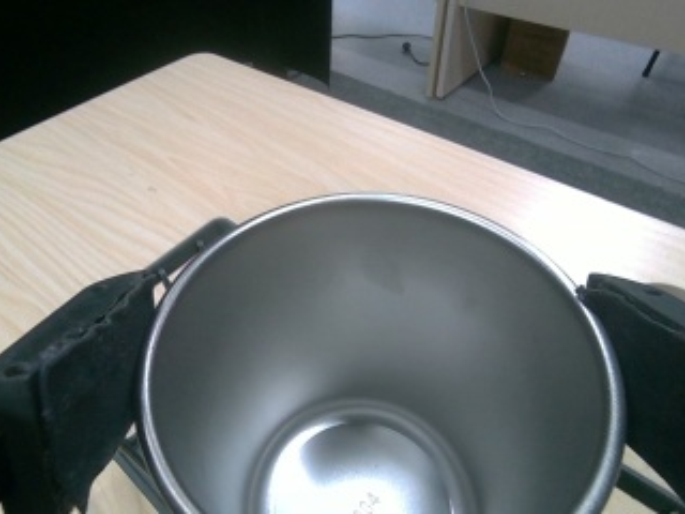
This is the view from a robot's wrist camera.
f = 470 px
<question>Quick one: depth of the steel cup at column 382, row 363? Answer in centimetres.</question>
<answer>12.1 centimeters</answer>
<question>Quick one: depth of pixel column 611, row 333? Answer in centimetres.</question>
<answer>8.5 centimeters</answer>
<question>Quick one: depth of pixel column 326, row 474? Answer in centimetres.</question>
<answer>11.0 centimeters</answer>
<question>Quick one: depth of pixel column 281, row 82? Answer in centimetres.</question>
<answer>50.7 centimeters</answer>
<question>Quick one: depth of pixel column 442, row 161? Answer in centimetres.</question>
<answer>40.3 centimeters</answer>
